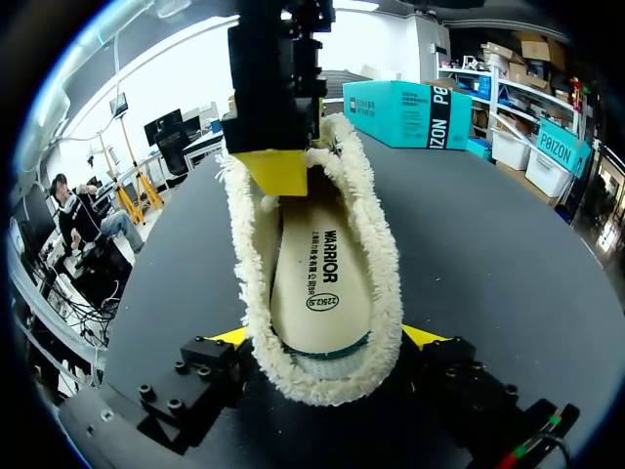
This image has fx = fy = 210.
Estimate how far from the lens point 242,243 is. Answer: 8.8 centimetres
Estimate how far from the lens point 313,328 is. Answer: 8.8 centimetres
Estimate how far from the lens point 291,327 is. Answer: 8.9 centimetres
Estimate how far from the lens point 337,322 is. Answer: 9.0 centimetres
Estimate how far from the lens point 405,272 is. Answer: 14.6 centimetres
